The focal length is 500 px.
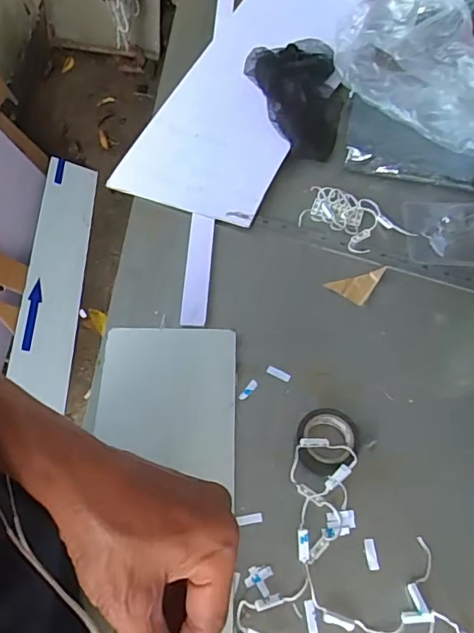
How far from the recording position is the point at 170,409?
512 millimetres

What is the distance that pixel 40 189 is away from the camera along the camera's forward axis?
1591 mm

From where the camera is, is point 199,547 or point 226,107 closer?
point 199,547

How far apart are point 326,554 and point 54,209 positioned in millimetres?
1465

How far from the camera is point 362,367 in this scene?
0.539 m

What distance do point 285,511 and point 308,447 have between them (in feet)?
0.200

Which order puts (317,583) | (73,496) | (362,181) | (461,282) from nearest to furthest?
(73,496) < (317,583) < (461,282) < (362,181)

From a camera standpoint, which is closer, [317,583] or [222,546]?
[222,546]

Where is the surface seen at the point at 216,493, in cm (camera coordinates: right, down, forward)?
(-1.1, 9.7, 27.5)

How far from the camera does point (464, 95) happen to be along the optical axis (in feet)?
2.249

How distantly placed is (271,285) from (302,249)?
6.8cm

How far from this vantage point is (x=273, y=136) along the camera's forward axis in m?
0.678

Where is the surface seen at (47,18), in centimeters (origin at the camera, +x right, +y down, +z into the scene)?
(-74.7, -117.4, 198.2)

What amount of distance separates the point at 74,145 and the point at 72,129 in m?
0.091

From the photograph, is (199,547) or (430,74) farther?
(430,74)

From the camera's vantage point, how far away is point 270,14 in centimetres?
91.8

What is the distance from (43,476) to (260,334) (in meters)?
0.344

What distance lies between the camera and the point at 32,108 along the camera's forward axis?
1.742 meters

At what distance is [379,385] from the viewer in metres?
0.529

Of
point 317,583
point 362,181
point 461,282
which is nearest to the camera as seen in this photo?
point 317,583

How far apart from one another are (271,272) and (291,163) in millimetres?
180

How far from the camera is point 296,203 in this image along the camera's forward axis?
0.647 meters

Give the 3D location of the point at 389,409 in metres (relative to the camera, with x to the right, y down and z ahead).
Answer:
(0.157, 0.096, 0.515)
